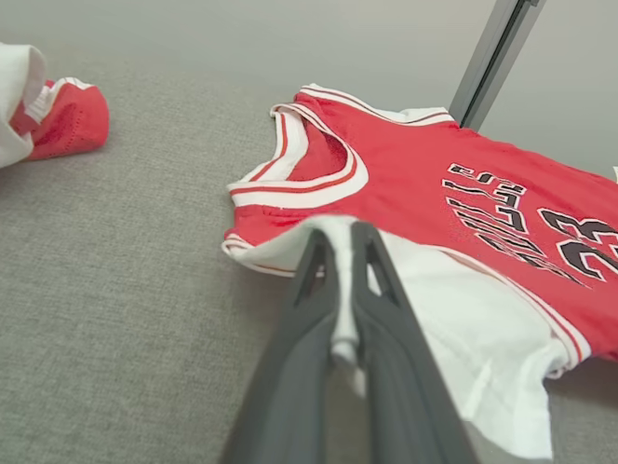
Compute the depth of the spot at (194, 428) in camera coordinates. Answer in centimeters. 17.8 centimeters.
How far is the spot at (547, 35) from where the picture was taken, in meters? 0.636 meters.
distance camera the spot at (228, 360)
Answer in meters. 0.199 meters.
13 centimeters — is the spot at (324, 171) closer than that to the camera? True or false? False.
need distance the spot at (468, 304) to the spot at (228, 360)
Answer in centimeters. 10.3 centimeters.
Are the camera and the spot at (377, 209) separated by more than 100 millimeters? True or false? True.
